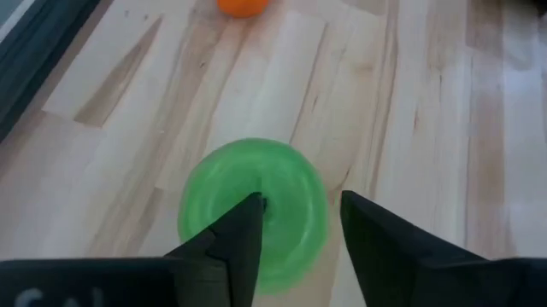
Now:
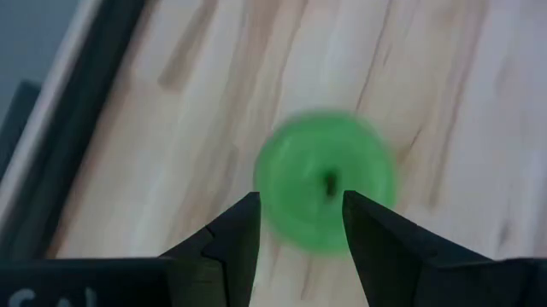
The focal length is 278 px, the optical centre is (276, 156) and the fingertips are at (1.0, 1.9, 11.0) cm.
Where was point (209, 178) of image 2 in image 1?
[125, 220]
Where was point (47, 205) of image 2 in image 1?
out of view
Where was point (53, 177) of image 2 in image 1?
out of view
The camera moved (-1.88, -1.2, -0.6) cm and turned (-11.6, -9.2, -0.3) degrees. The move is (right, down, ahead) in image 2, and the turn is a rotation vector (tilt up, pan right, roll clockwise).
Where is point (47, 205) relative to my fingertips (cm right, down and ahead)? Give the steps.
In image 1: out of view, so can't triangulate
Depth by eye ≈ 18.4 cm
Right of the camera ≈ -15.4 cm
Down from the camera ≈ 3.3 cm
From the fingertips = (right, down, depth) − fingertips = (-15.4, 3.3, 18.4) − (1.0, 1.9, 11.0) = (-16.4, 1.4, 7.4) cm
Between the fingers? no
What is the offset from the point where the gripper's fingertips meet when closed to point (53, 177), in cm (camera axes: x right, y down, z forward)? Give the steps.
In image 1: out of view, so can't triangulate
Depth by eye ≈ 18.4 cm
Right of the camera ≈ -15.0 cm
Down from the camera ≈ 1.4 cm
From the fingertips = (right, down, depth) − fingertips = (-15.0, 1.4, 18.4) − (1.0, 1.9, 11.0) = (-16.0, -0.5, 7.4) cm
Between the fingers? no
